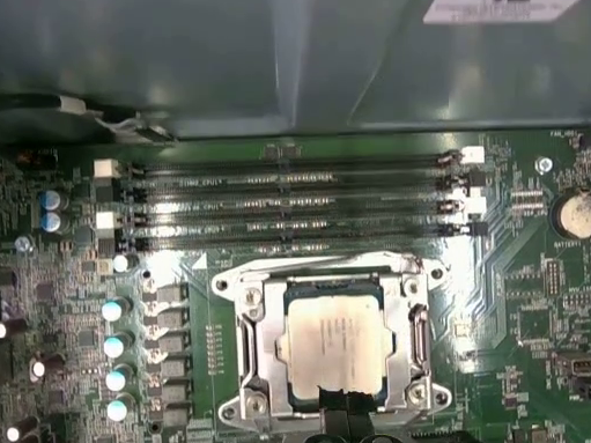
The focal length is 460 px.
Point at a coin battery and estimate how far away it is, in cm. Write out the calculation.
Position in the image: (581, 215)
Endpoints: (578, 191), (578, 238)
Span in pixels = 238 − 191 = 47 px
Physical span ≈ 2.1 cm
Distance = focal length × physical span ÷ span in pixels = 460 × 2.1 ÷ 47 = 20.6 cm
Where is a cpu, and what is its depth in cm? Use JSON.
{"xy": [335, 339], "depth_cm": 19.5}
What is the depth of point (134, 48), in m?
0.116
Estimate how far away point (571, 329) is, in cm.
21.1
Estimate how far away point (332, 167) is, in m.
0.201
